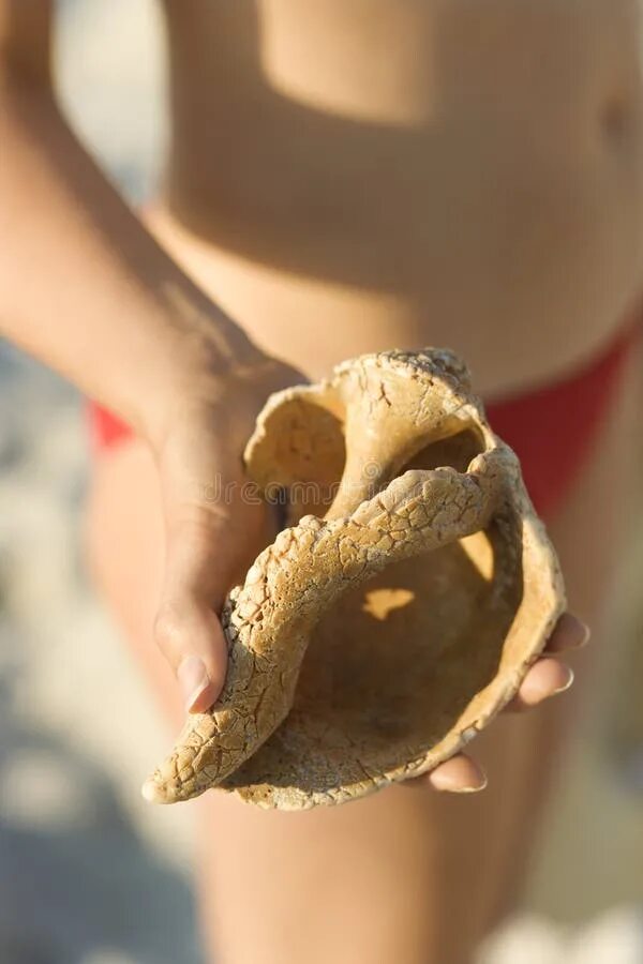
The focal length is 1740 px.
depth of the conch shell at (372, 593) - 56.7 centimeters
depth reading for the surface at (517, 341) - 65.3 centimeters
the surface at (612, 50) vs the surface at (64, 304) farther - the surface at (612, 50)
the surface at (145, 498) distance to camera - 63.9 centimeters
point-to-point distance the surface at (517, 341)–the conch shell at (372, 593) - 13.7 centimeters
